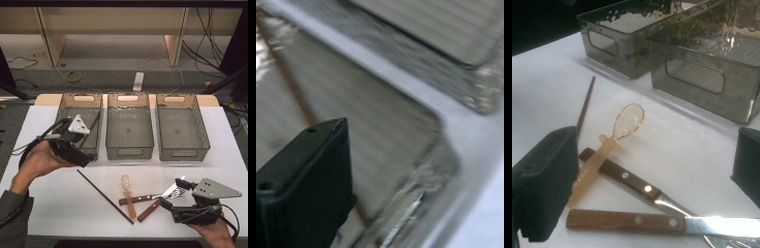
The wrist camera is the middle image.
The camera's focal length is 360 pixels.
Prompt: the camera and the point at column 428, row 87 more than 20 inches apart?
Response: no

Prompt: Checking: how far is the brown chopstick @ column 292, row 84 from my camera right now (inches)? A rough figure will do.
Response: Around 12 inches.

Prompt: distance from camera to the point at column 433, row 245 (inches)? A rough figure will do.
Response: Its depth is about 9 inches.

